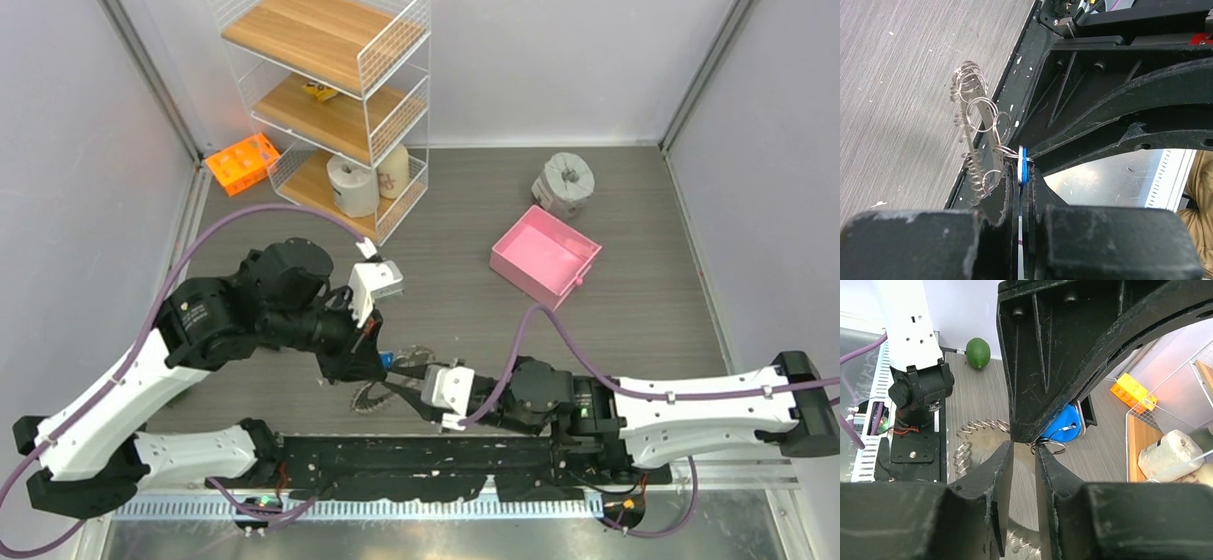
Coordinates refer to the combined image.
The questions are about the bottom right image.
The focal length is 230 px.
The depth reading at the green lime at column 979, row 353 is 57cm.
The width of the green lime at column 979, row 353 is 6cm.
